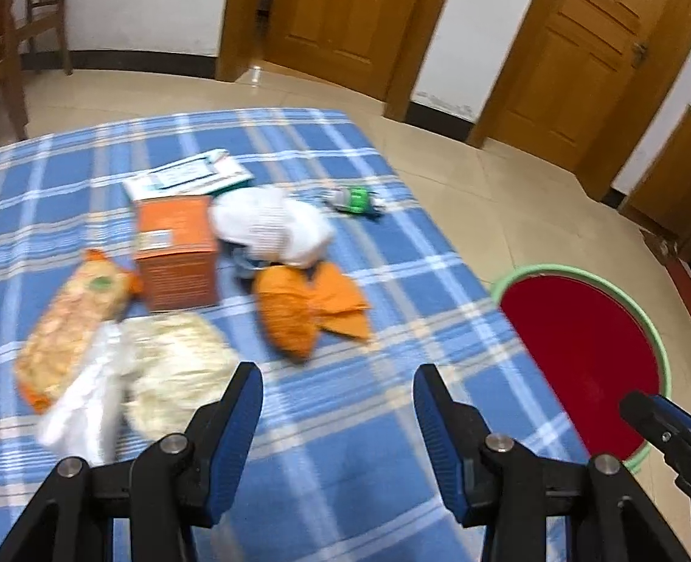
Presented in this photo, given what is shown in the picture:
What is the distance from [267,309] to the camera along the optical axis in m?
0.194

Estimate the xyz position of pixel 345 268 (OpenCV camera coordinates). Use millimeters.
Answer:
(0, -8, 257)

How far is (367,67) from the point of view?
5.807 ft

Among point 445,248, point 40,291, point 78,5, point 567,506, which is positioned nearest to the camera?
point 567,506

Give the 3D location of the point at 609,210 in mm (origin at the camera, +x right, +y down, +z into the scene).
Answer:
(1641, -431, 1878)

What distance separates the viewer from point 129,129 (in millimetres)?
308

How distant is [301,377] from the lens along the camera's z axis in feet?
0.652

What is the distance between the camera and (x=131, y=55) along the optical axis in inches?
59.61

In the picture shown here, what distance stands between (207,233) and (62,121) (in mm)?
1701

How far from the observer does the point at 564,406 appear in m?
0.454

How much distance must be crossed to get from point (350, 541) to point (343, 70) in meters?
2.107

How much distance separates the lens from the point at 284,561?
0.441 feet

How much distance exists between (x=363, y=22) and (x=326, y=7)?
0.223 meters

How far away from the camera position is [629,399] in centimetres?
15.3

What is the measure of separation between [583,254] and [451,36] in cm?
115.2

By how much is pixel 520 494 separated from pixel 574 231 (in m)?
1.858

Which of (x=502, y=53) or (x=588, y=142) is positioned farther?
(x=588, y=142)

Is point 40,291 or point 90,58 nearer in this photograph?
point 40,291

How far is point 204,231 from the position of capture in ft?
0.599

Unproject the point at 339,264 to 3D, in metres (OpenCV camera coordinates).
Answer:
(-0.004, -0.011, 0.257)

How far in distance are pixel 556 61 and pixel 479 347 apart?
6.798ft

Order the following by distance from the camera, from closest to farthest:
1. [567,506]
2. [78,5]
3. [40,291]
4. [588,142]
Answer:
1. [567,506]
2. [40,291]
3. [78,5]
4. [588,142]

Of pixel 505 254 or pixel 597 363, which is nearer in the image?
pixel 597 363
